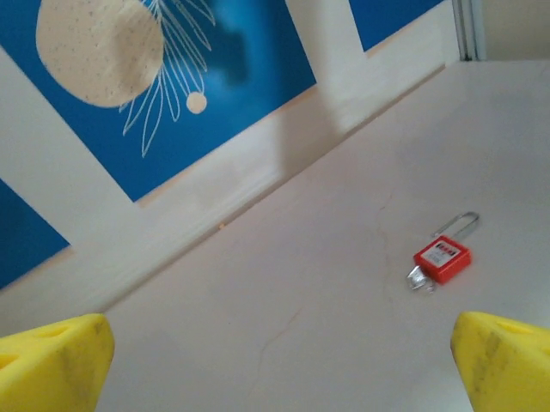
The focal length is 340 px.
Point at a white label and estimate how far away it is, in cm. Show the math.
Position in the image: (442, 252)
Opposite edges: (429, 262), (450, 245)
Apparent size = √((450 - 429)² + (262 - 245)²) = 27 px
Real size ≈ 3.0 cm
Depth = focal length · real size / apparent size = 340 · 3.0 / 27 = 37.8 cm
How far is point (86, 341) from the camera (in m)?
0.084
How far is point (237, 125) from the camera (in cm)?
62.6
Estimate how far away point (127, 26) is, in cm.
50.4
